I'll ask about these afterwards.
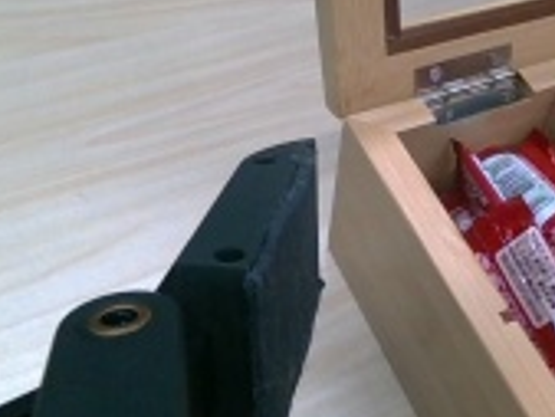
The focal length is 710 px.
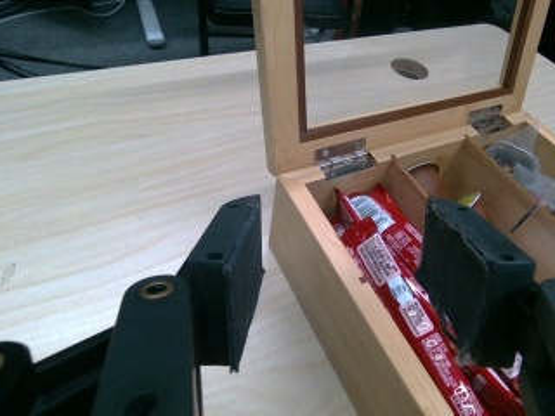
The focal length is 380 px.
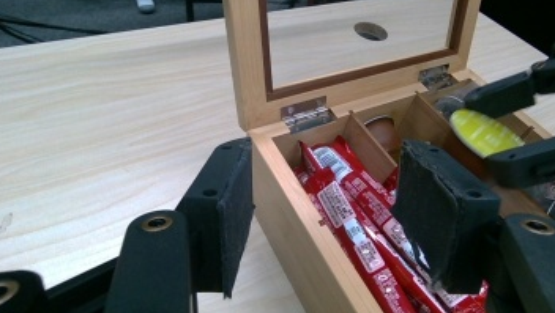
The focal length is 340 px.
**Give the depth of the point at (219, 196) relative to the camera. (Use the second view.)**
Around 0.305 m

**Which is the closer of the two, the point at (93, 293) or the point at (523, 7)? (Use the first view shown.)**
The point at (523, 7)

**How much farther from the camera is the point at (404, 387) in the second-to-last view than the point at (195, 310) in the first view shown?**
0.077 m

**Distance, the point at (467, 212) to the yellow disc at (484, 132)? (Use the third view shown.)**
Around 0.149 m

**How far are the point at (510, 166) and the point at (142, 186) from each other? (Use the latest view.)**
Around 0.252 m

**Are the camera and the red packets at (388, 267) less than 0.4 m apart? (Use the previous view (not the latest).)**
Yes

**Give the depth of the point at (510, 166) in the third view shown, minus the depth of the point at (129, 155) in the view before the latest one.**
-0.163 m

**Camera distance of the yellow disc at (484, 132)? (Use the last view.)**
Around 0.193 m

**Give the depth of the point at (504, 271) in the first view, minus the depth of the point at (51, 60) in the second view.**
-1.278 m

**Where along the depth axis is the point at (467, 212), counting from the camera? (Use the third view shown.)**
Around 0.071 m

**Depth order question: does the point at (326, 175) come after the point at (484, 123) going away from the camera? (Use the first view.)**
Yes

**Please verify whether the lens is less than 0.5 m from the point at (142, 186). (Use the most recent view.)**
Yes

